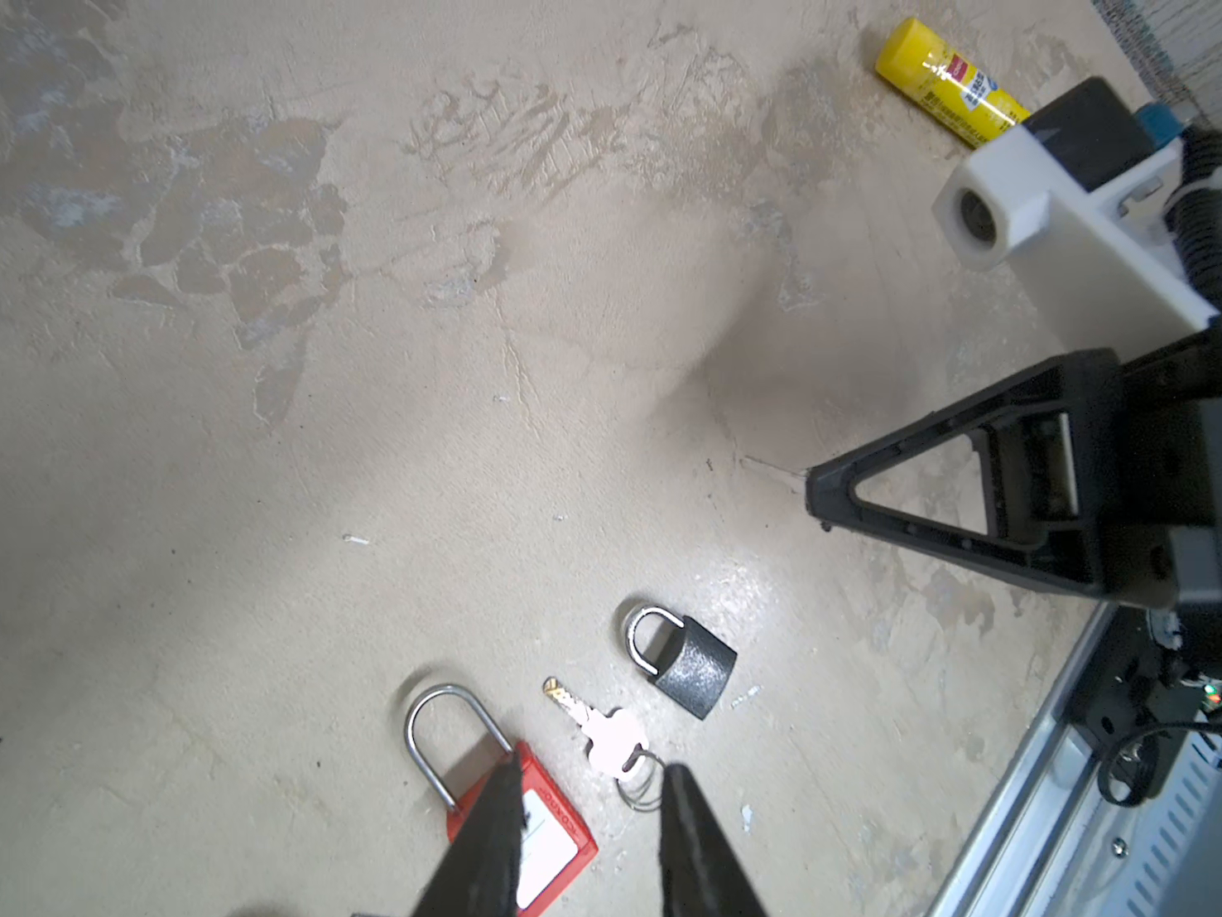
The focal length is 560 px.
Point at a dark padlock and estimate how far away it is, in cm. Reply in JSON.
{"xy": [700, 660], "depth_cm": 24.0}
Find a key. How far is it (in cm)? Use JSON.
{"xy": [618, 733], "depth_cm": 23.8}
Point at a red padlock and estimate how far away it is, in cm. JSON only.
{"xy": [556, 840], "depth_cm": 20.9}
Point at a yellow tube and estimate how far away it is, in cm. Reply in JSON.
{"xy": [921, 64], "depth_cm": 29.5}
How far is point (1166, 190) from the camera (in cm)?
16.6
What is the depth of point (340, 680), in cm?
21.2
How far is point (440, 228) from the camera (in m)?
0.237
